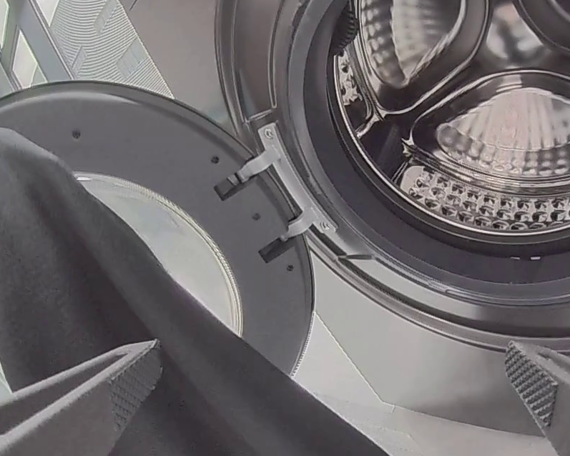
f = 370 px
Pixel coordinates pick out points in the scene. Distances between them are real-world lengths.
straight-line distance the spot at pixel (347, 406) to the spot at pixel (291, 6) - 678 millimeters.
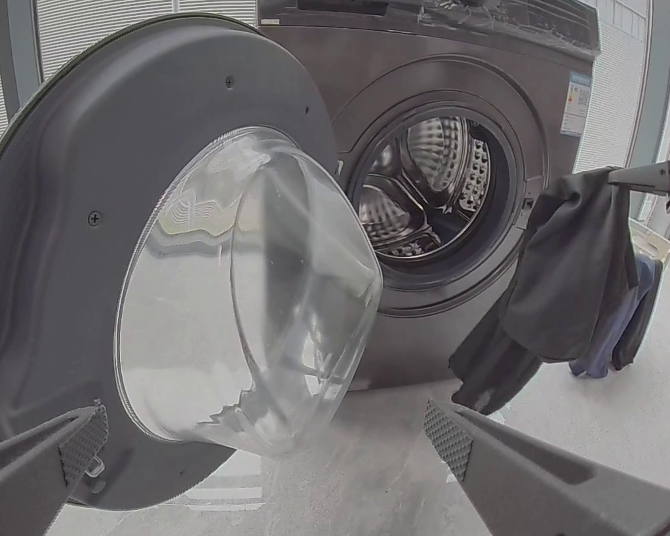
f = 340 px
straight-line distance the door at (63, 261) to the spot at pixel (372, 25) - 454 millimeters.
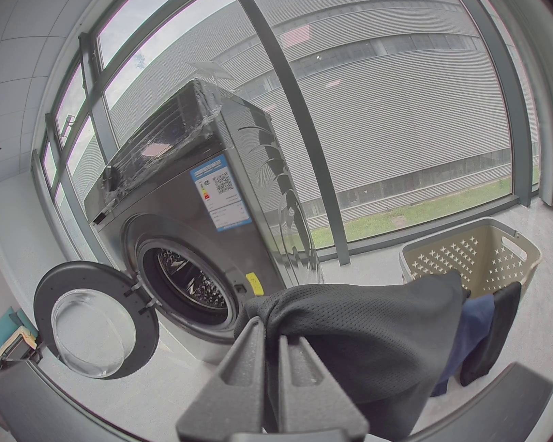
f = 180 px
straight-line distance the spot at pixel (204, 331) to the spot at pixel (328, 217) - 766 millimeters.
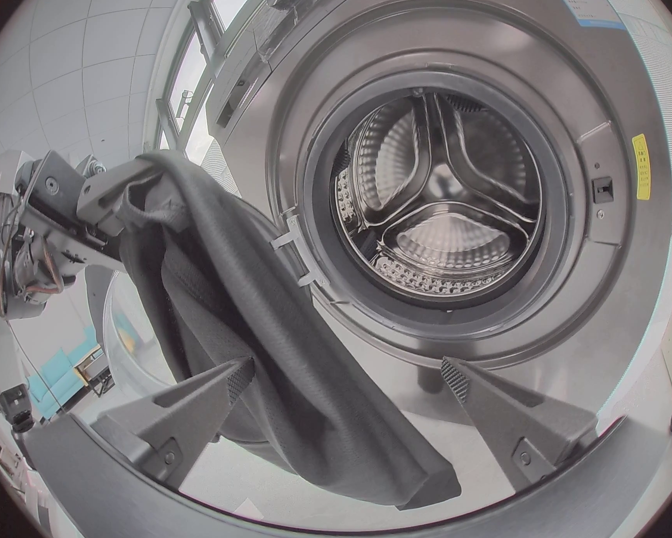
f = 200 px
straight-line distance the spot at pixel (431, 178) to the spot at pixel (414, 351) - 367 millimeters.
